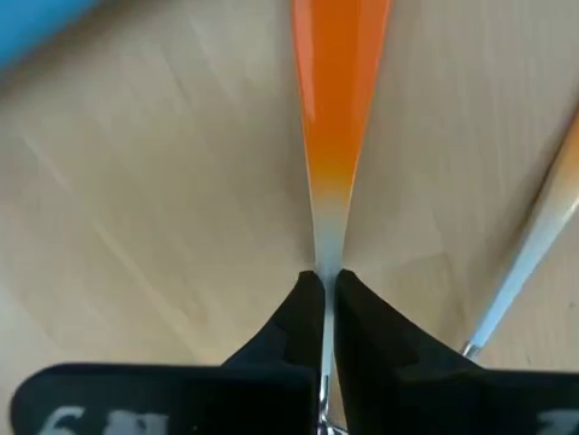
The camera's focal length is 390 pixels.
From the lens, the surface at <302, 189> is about 4.5 inches away.
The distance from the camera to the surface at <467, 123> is 4.0 inches.
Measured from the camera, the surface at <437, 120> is 3.9 inches away.
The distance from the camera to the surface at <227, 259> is 5.0 inches.
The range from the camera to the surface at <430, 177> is 4.2 inches.
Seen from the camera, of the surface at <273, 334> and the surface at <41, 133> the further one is the surface at <41, 133>.
